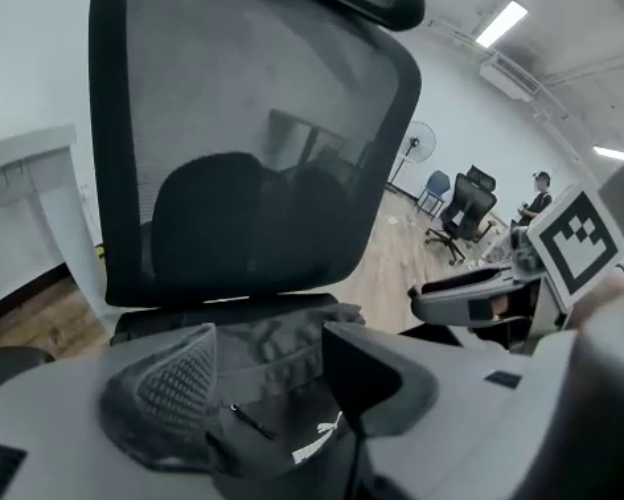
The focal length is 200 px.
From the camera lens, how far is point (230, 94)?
6.99 inches

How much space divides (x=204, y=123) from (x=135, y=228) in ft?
0.530

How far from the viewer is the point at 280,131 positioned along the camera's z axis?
0.771 ft

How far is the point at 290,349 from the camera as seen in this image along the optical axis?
1.093ft

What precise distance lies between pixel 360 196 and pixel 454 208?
2327 millimetres

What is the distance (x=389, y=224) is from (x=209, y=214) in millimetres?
2379

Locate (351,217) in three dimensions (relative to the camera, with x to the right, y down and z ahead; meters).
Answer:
(0.076, -0.061, 0.385)

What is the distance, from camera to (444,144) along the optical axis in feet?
10.864

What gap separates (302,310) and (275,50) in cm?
43.0

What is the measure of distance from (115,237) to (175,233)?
84 mm

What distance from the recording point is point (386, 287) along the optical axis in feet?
4.750

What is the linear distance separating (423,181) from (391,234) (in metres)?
2.474

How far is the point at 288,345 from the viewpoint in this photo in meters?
0.337

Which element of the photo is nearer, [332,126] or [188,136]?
[188,136]

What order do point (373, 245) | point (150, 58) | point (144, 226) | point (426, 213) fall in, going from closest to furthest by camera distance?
point (150, 58) < point (144, 226) < point (373, 245) < point (426, 213)

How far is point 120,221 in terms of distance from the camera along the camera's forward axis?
17.8 cm

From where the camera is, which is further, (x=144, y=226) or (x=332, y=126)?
(x=332, y=126)

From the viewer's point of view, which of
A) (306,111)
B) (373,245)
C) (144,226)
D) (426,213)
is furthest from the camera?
(426,213)

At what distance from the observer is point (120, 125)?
0.420 feet

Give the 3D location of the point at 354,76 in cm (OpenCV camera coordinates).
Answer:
(8.2, -27.1, 25.3)

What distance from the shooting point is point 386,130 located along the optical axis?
1.095ft

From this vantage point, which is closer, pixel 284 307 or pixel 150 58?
pixel 150 58

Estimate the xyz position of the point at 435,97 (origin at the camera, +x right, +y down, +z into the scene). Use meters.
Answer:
(2.441, -2.696, 2.909)
